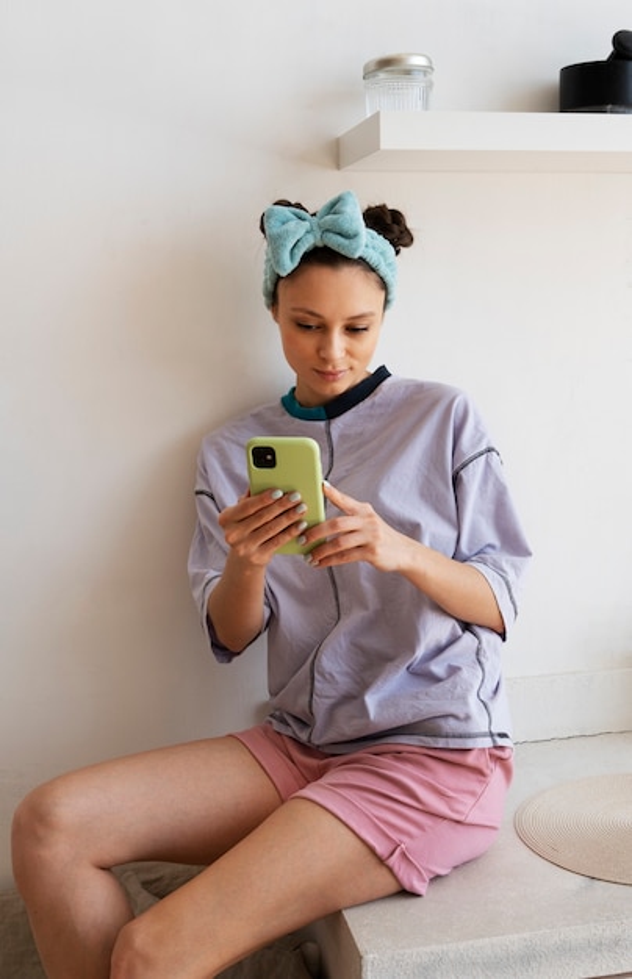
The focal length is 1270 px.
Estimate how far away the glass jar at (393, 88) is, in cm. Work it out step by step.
Edges: (363, 83), (433, 83)
Actual span ~ 8.6 cm
Span in pixels = 433 - 363 = 70 px
Depth = focal length * actual span / span in pixels = 1270 * 8.6 / 70 = 156.0 cm
